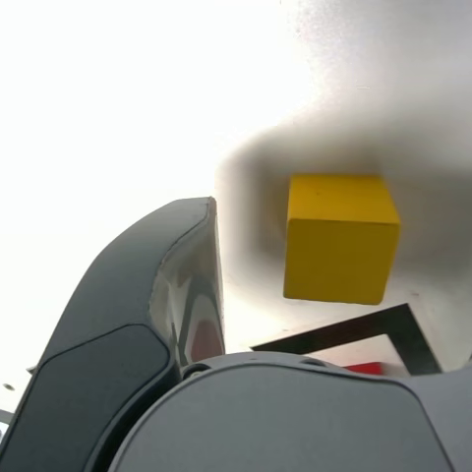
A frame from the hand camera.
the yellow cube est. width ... 1.5 inches
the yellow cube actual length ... 2.2 inches
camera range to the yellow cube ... 5.4 inches
